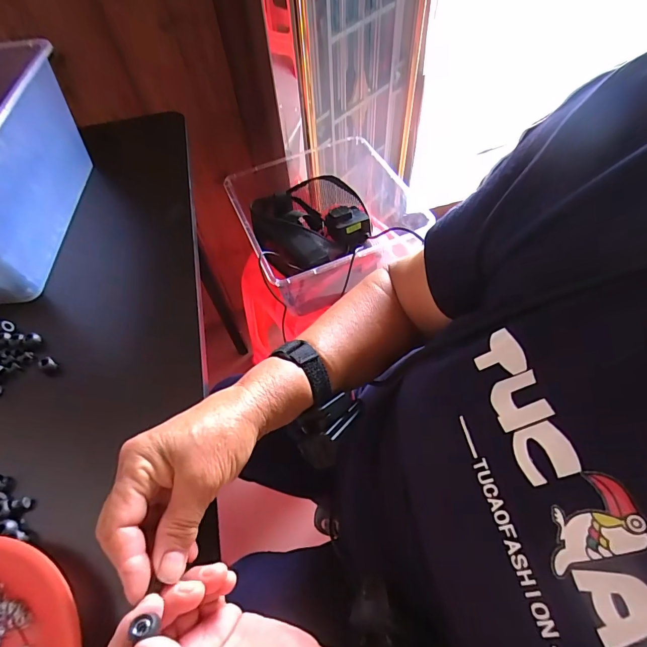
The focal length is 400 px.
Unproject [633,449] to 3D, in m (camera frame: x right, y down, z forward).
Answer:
(0.130, 0.053, 0.166)

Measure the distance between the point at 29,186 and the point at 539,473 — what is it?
524 millimetres

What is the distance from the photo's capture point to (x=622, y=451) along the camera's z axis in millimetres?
169

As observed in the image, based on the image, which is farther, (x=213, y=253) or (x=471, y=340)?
(x=213, y=253)

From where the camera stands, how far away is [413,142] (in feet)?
3.870

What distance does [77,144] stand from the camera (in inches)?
20.53

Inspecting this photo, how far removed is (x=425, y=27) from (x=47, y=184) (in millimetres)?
908

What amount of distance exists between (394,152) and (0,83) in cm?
90.4

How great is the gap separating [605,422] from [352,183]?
97.1cm

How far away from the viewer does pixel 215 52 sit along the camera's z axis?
67.9cm

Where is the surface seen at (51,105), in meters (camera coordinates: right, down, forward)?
(-0.320, -0.256, 0.465)

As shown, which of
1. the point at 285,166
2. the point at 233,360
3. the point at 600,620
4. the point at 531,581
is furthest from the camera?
the point at 233,360

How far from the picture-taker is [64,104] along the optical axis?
0.488m

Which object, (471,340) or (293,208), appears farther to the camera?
(293,208)

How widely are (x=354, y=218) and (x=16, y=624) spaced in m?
0.734

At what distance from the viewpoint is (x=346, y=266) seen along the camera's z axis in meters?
0.642

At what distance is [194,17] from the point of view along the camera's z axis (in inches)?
24.96

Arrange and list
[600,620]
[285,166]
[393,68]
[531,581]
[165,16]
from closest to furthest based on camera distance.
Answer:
[600,620], [531,581], [165,16], [285,166], [393,68]

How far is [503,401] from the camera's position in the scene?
0.207m

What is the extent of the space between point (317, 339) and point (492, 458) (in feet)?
0.567

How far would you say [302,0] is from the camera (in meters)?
0.630

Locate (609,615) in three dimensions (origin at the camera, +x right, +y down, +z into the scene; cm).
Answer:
(11.5, 11.7, 16.0)

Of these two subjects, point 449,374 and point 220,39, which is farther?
point 220,39
